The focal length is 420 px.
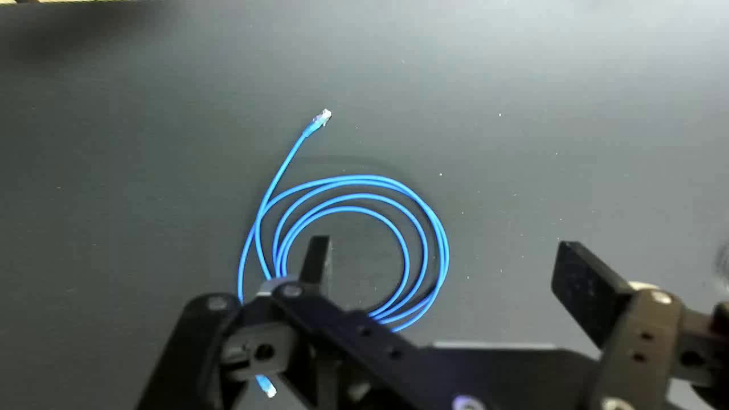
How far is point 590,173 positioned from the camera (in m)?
0.533

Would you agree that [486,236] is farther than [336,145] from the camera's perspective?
Yes

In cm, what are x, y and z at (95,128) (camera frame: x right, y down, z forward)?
(-33.0, -9.5, 50.8)

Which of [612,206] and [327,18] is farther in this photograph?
[612,206]

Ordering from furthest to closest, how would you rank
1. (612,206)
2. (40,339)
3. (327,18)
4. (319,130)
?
(40,339) > (612,206) > (319,130) > (327,18)

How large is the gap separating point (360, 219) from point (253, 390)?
12.45 inches

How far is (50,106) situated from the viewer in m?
0.499

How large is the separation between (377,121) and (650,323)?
1.429 ft

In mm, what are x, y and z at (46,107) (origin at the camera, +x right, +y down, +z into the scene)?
(-384, -119, 500)

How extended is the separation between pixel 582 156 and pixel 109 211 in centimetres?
60.8

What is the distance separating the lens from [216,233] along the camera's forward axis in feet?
1.808

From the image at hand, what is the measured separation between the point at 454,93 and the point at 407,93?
56 millimetres

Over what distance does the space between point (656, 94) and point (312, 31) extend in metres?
0.417

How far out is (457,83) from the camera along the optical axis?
19.56 inches

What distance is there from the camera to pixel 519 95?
0.502 meters

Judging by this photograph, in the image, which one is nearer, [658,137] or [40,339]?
[658,137]

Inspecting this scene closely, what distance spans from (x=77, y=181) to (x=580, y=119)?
24.85 inches

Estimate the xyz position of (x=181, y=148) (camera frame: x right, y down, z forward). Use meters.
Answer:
(-0.229, -0.073, 0.516)

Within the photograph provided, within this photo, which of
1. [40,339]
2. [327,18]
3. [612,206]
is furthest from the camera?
[40,339]

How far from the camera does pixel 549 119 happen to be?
511mm

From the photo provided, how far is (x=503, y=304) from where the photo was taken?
0.589 meters

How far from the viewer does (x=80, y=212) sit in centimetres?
54.1

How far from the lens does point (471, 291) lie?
1.909ft
